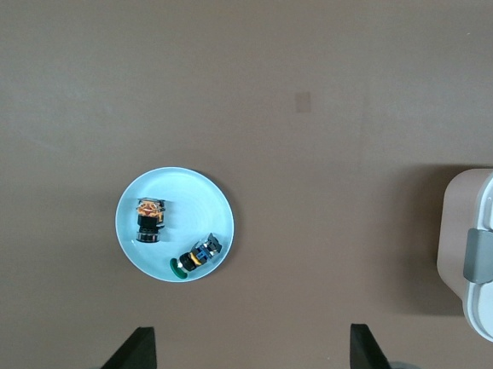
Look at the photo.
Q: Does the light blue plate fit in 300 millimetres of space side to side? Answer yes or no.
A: Yes.
